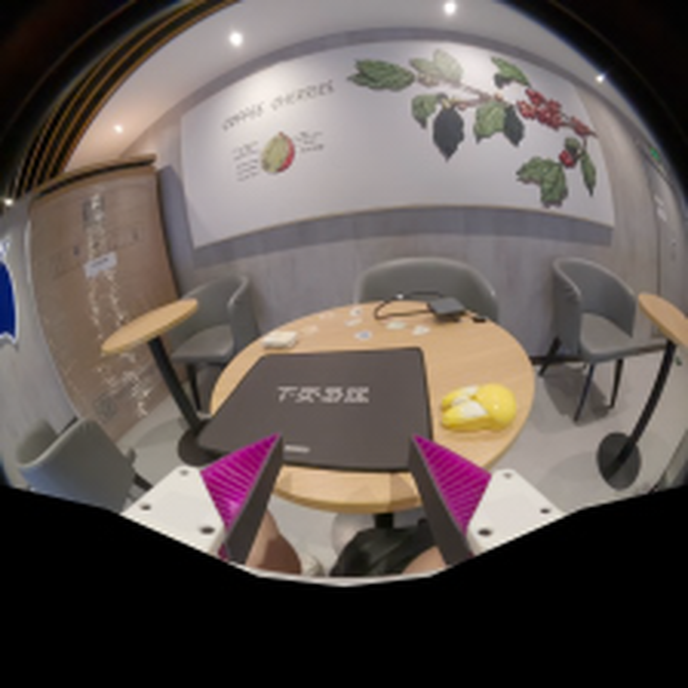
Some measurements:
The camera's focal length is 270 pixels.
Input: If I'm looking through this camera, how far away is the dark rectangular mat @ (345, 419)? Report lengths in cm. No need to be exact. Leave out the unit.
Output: 32
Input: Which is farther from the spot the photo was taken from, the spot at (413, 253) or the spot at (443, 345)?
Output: spot at (413, 253)
